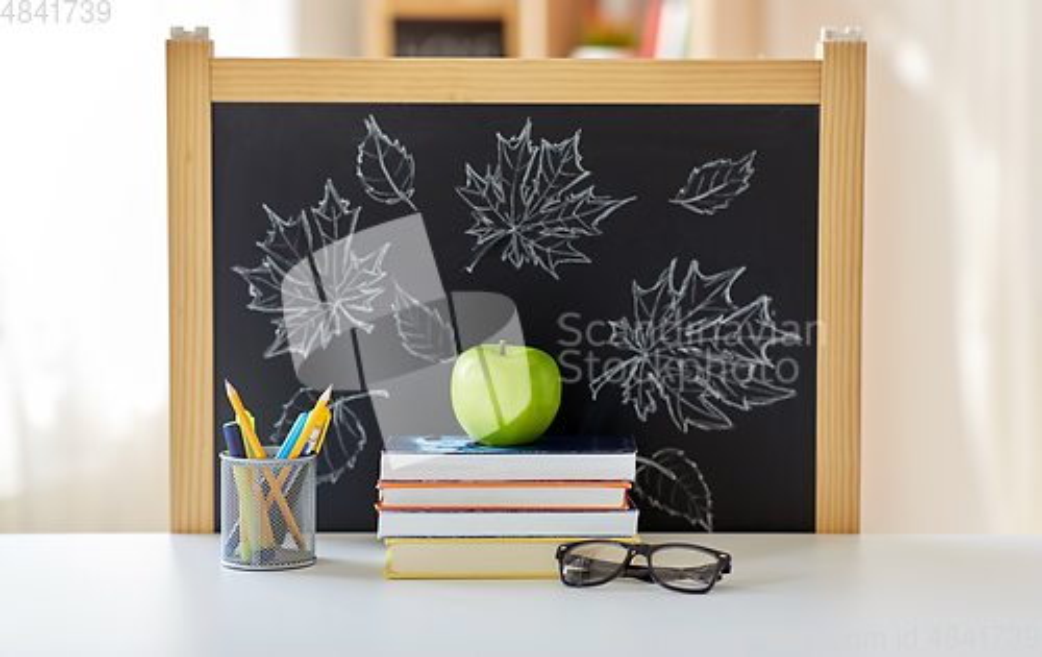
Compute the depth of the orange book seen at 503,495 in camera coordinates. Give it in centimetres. About 116.5 cm.
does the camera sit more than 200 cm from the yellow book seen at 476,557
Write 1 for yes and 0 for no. 0
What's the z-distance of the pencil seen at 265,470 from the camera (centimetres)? About 116.5 cm.
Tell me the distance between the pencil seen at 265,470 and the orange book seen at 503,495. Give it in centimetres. About 19.4 cm.
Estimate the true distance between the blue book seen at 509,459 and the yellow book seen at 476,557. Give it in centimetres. About 8.3 cm.
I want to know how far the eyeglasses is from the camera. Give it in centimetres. About 114.2 cm.
